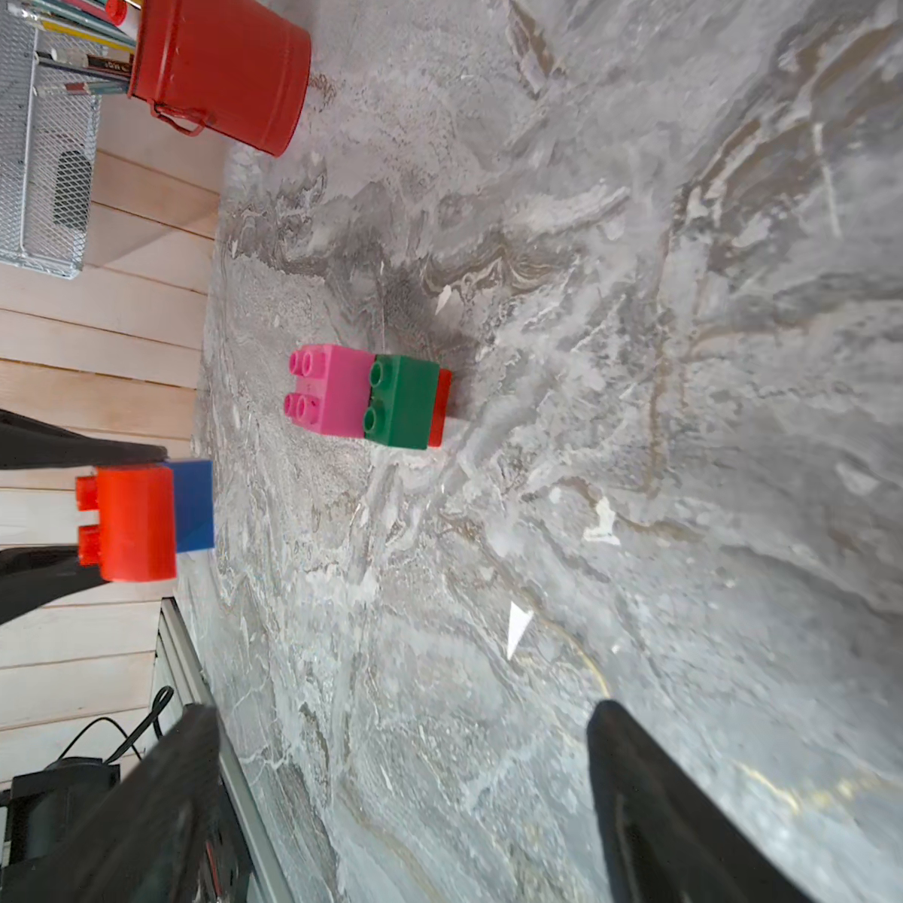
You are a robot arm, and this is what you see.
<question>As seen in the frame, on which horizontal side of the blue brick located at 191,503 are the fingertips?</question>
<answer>right</answer>
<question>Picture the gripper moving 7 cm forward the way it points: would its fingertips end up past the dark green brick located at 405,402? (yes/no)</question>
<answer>No</answer>
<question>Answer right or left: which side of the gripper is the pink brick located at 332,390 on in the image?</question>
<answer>left</answer>
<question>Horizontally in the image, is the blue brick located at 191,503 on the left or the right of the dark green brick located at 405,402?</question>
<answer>left</answer>
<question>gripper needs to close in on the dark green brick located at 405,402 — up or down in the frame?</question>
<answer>up</answer>
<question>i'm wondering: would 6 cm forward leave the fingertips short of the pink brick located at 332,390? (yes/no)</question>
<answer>Yes</answer>
